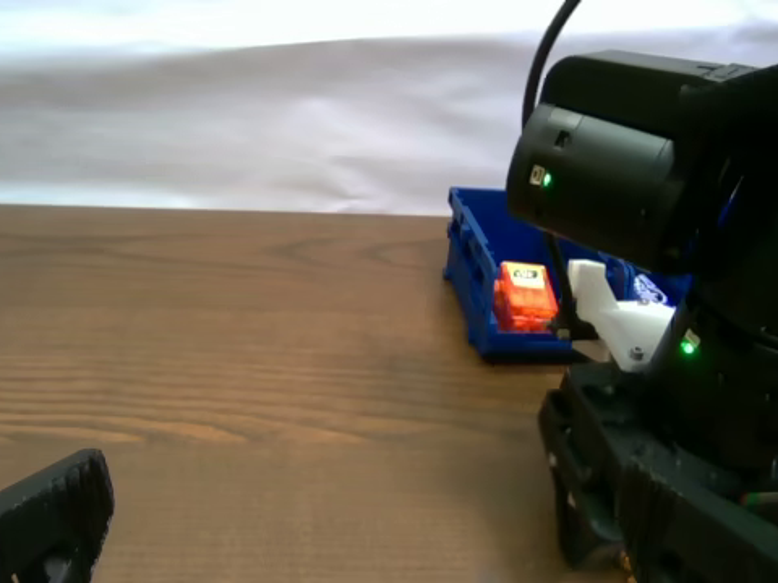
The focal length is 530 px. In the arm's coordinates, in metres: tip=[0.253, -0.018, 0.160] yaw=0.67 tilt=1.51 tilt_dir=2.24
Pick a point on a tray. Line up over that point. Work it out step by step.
Tray: pixel (470, 284)
Spot straight below the gripper: below the picture
Gap right in the picture ≈ 0.080 m
Gap up in the picture ≈ 0.303 m
Picture right, in the arm's axes = (cos(yaw), sin(yaw)) = (cos(0.67), sin(0.67)) = (0.784, 0.621)
Picture up, in the arm's axes = (-sin(yaw), cos(yaw)) = (-0.621, 0.784)
Move = gap right × picture right + gap up × picture up = 0.080 × (0.784, 0.621) + 0.303 × (-0.621, 0.784) = (-0.125, 0.287) m
Target = tip + move = (0.253, -0.018) + (-0.125, 0.287) = (0.128, 0.269) m
Length of the move = √((-0.125)² + 0.287²) = 0.313 m
Already lined up (within 0.02 m)? 0.313 ≥ 0.02, so no
